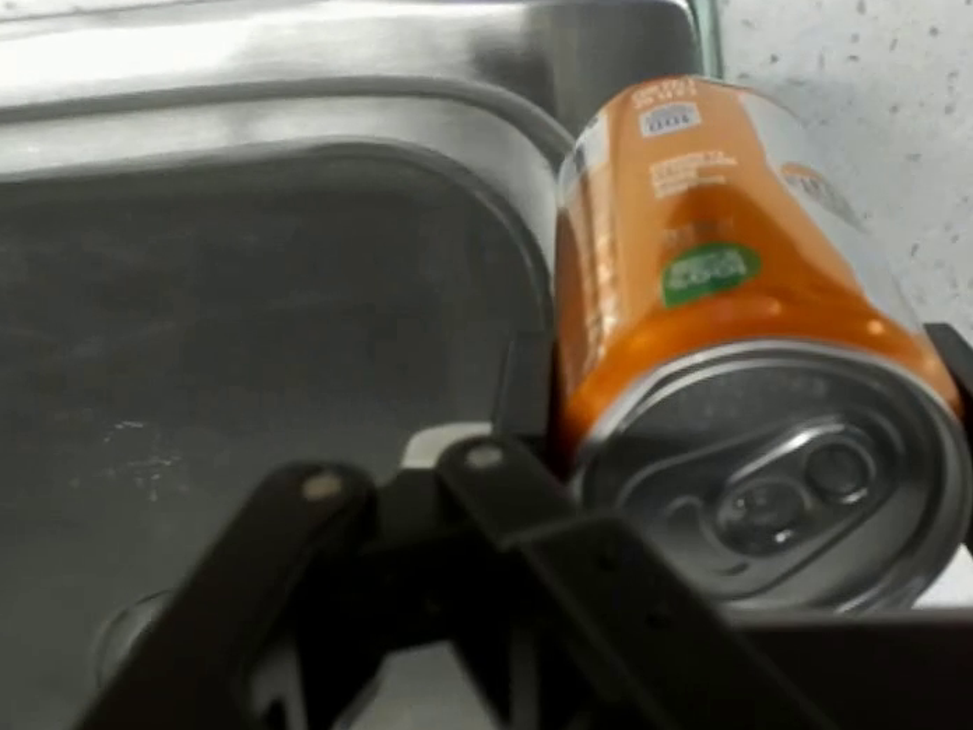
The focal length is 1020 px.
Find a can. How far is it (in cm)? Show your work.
Pixel: (758, 399)
Endpoints: (559, 341), (932, 344)
Span in the image = √((932 - 559)² + (344 - 341)²) = 373 px
Actual span ≈ 5.3 cm
Distance = focal length × actual span / span in the image = 1020 × 5.3 / 373 = 14.5 cm
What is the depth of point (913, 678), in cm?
8.7
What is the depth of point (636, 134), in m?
0.186
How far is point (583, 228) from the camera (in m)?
0.175
